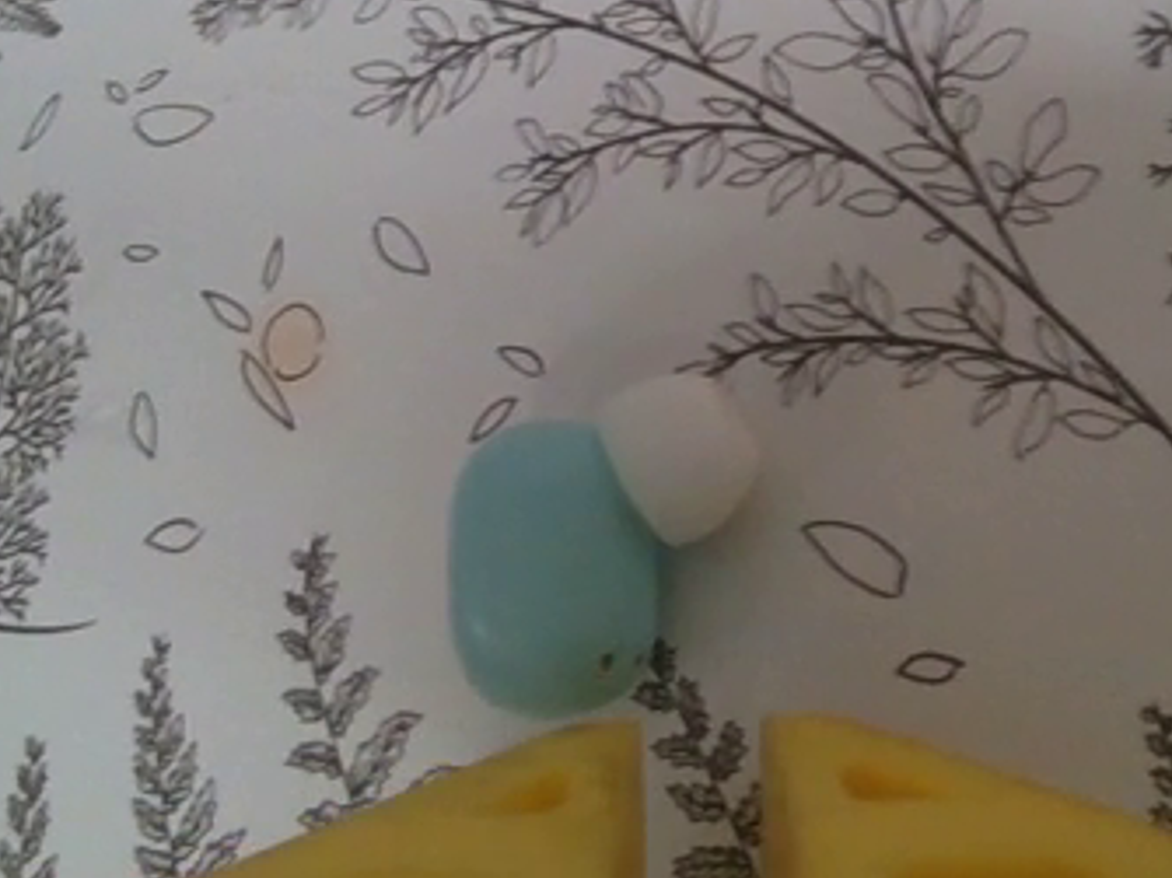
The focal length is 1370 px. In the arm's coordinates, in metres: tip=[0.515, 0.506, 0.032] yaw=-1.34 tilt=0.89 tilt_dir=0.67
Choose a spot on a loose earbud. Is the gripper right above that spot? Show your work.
Loose earbud: at (554, 564)
Going straight down, the gripper lands at: (740, 779)
Offset right in the image ≈ -0.011 m
Offset up in the image ≈ 0.015 m
Image right, in the arm's axes = (cos(yaw), sin(yaw)) = (cos(-1.34), sin(-1.34)) = (0.229, -0.973)
Image up, in the arm's axes = (-sin(yaw), cos(yaw)) = (0.973, 0.229)
Move = offset right * image right + offset up * image up = -0.011 * (0.229, -0.973) + 0.015 * (0.973, 0.229) = (0.012, 0.014) m
Goal = tip + move = (0.515, 0.506) + (0.012, 0.014) = (0.527, 0.520) m
Distance to move = sqrt(0.012^2 + 0.014^2) = 0.018 m
Lined up (within 0.02 m)? 0.018 < 0.02, so yes
